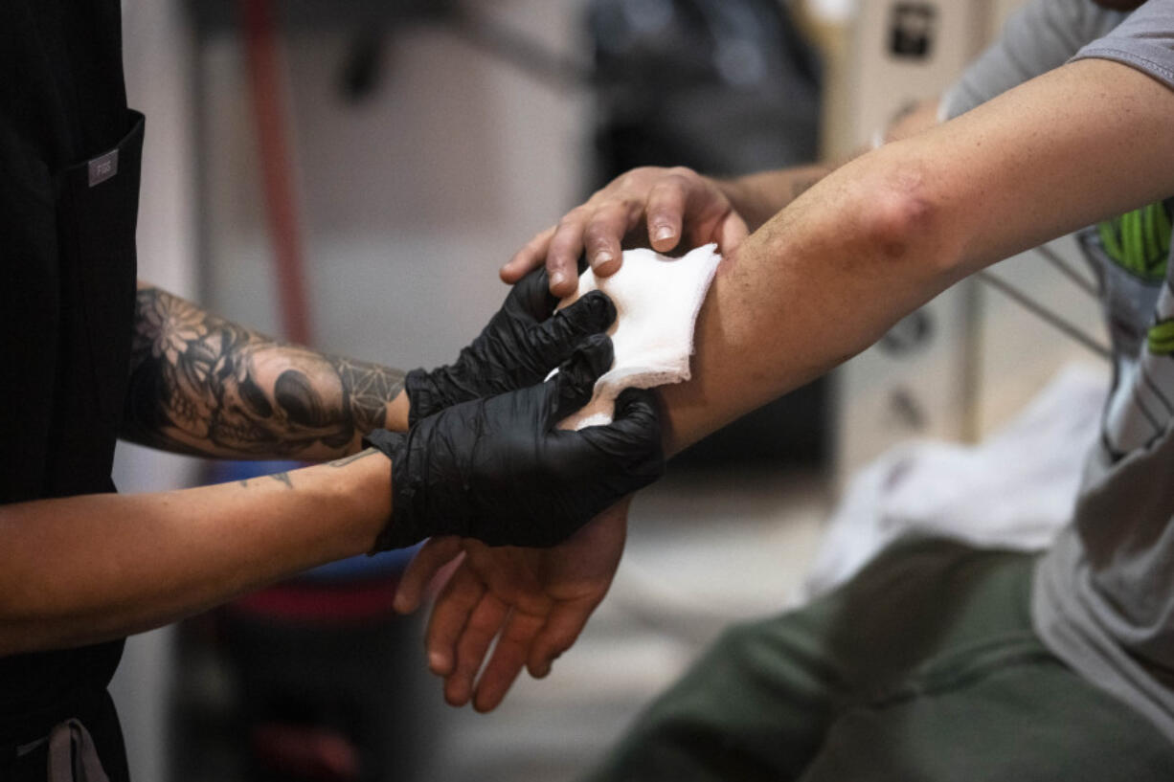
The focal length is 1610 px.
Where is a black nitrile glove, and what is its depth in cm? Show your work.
Position in the image: (519, 461)
Endpoints: (393, 499), (658, 419)
Size in the image = sqrt((658 - 393)^2 + (499 - 419)^2) = 277 px
Actual size ≈ 17.0 cm
Distance = focal length * actual size / size in the image = 1610 * 17.0 / 277 = 98.8 cm
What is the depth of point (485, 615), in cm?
114.6
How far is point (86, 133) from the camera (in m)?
0.957
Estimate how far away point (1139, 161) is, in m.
0.953
